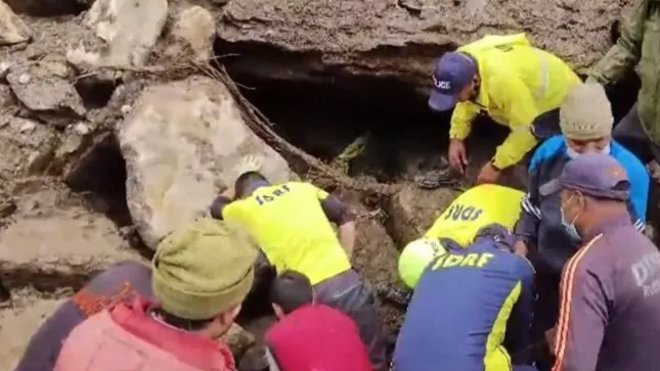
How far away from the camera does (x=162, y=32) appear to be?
5.47m

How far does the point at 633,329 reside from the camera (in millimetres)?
3067

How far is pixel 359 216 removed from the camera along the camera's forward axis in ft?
17.2

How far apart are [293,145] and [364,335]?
1.96 metres

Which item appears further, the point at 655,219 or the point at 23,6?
the point at 23,6

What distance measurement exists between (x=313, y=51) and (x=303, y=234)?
1.60 meters

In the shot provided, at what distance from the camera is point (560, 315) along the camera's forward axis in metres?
3.09

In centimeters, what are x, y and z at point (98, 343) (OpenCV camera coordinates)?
(-60, 41, 258)

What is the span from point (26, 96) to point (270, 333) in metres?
2.32

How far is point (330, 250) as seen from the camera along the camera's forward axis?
13.4 ft

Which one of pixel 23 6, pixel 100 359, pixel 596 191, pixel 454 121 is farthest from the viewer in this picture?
pixel 23 6

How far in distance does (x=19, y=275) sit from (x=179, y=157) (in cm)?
94

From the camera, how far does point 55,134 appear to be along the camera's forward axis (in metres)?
5.22

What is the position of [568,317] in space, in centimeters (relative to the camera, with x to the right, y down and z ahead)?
(75, 41, 303)

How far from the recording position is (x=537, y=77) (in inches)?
175

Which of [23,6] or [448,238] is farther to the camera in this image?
[23,6]

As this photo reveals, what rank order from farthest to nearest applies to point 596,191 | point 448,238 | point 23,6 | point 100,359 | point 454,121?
point 23,6 > point 454,121 > point 448,238 > point 596,191 > point 100,359

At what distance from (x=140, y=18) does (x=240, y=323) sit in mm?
1810

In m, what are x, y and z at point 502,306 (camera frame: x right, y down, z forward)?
(0.62, 0.44, 3.49)

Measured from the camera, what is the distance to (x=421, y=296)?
141 inches

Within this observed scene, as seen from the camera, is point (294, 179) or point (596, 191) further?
point (294, 179)

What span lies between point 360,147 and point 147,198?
1.62 m

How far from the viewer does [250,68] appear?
566cm
